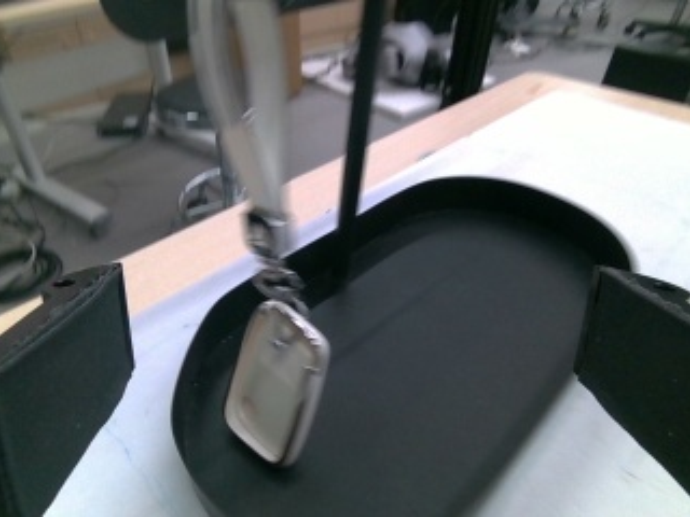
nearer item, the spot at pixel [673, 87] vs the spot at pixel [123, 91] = the spot at pixel [673, 87]
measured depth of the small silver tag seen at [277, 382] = 19 cm
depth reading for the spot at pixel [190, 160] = 183 cm
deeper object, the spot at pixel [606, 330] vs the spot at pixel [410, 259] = the spot at pixel [410, 259]
